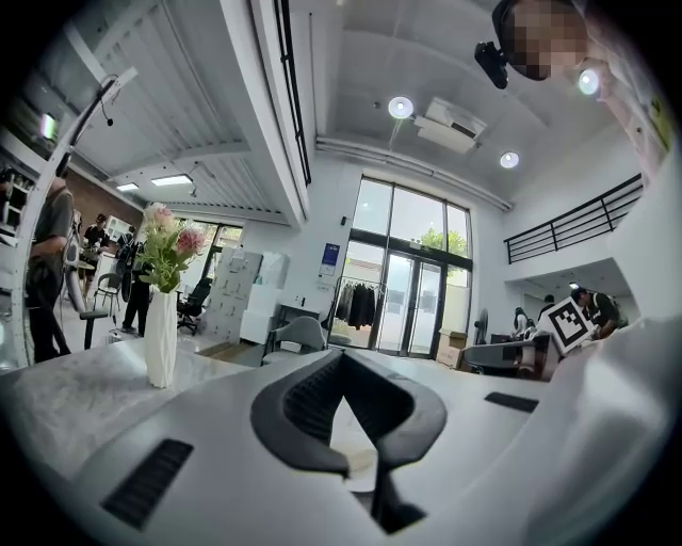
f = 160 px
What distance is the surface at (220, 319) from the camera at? Around 2.519 metres
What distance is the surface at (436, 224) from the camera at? Around 3.994 metres
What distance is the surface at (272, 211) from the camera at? Around 3.351 metres
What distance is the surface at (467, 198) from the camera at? Around 3.929 metres
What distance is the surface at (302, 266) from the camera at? Around 3.257 metres
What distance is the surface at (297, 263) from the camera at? Around 3.260 metres
